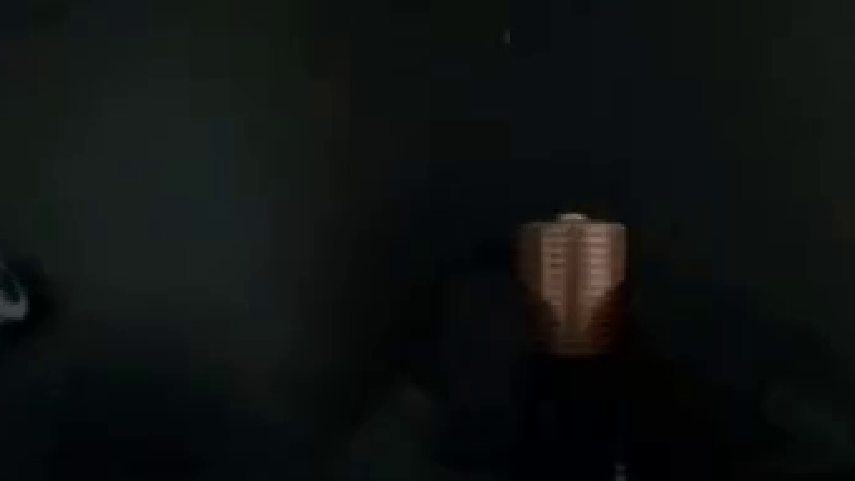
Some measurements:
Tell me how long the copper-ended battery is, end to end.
0.7 inches
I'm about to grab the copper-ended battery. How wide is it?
0.5 inches
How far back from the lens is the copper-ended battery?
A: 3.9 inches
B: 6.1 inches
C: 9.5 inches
A: 3.9 inches
